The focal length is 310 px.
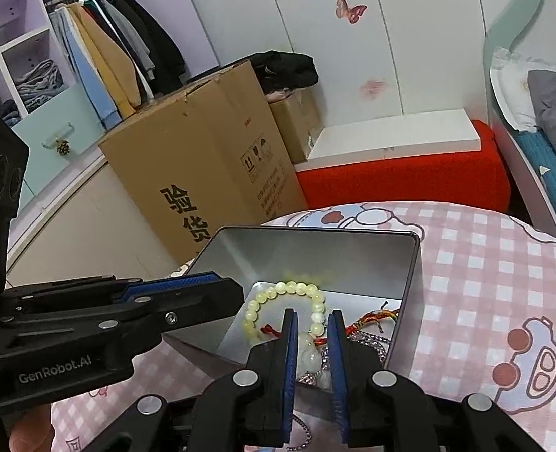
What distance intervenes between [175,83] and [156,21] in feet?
1.08

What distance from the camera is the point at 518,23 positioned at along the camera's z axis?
699 millimetres

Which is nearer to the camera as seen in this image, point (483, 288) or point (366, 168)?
point (483, 288)

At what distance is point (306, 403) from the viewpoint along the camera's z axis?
0.14 metres

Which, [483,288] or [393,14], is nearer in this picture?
[483,288]

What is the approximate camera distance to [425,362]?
157 millimetres

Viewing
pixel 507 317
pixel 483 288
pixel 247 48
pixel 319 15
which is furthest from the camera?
pixel 247 48

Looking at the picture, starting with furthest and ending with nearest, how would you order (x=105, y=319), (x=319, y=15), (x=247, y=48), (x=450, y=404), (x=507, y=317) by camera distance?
(x=247, y=48), (x=319, y=15), (x=507, y=317), (x=105, y=319), (x=450, y=404)

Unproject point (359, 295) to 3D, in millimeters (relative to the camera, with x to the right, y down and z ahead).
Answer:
(57, 49, 211)

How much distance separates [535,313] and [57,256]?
100.3cm

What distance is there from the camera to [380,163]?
3.281 ft

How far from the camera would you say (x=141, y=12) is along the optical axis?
98.6 cm

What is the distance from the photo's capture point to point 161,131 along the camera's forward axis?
2.368ft

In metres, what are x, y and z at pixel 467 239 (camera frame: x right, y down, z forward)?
(0.145, 0.009, 0.208)

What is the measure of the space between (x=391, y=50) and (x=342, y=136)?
412 mm

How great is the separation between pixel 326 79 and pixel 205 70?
21.06 inches

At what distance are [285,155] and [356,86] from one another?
47.6 centimetres

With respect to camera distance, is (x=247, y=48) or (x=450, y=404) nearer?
(x=450, y=404)

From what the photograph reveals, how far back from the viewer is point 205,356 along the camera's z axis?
14.9 cm

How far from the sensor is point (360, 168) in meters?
1.03

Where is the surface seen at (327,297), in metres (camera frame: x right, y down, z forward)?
(0.036, 0.052, 0.223)

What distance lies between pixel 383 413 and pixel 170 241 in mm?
1080

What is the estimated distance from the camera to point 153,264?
1.06 meters
